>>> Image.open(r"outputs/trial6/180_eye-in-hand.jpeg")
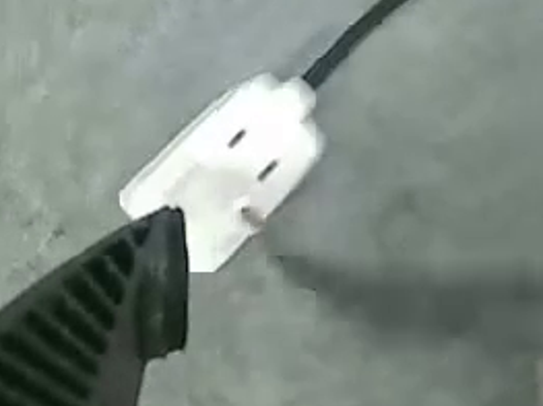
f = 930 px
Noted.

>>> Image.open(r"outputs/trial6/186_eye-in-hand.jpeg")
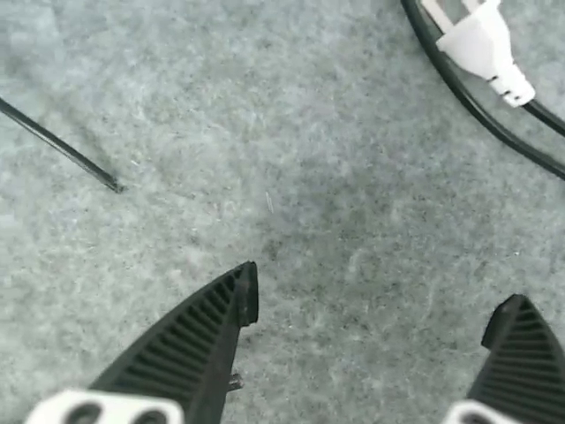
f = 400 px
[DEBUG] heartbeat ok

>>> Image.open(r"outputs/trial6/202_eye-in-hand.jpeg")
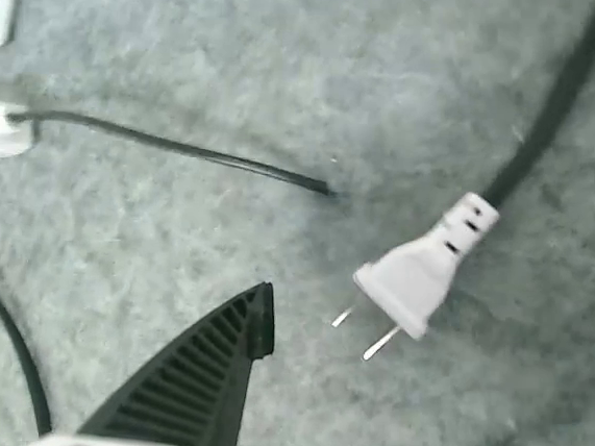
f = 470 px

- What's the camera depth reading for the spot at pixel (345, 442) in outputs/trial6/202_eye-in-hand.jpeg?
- 14.1 centimetres
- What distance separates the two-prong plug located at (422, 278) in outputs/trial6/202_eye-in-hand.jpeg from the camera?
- 12.8 centimetres
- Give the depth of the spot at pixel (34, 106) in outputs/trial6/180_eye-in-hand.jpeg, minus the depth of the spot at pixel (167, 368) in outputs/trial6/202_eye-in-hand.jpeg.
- 14.5 centimetres
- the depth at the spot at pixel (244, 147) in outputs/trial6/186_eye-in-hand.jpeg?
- 15.1 centimetres
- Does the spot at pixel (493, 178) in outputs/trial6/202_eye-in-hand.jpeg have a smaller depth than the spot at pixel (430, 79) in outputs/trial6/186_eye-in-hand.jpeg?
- Yes
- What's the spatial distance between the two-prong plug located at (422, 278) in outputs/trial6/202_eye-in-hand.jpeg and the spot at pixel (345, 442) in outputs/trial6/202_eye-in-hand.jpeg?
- 5.6 centimetres
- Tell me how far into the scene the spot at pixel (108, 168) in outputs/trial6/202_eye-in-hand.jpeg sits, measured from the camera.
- 18.4 centimetres
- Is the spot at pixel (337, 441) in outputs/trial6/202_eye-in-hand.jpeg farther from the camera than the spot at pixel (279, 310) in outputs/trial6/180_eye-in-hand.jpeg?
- No
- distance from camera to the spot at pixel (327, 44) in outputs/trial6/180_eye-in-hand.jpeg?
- 26.2 centimetres
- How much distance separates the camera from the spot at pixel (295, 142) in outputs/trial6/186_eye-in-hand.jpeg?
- 15.1 centimetres
